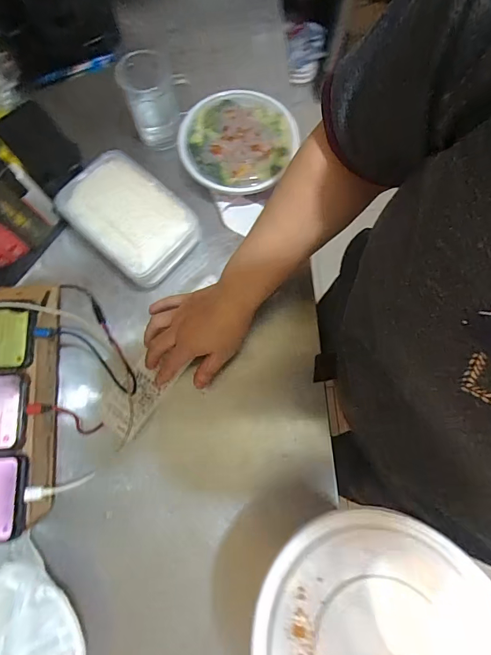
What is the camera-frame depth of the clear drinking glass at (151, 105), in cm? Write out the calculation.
Edge pixels: (132, 51), (172, 146)
Real span across the view ≈ 15.0 cm
Span in pixels = sqrt((172 - 132)^2 + (146 - 51)^2) = 103 px
Focal length ≈ 410 px
Distance = focal length * real span / span in pixels = 410 * 15.0 / 103 = 59.7 cm
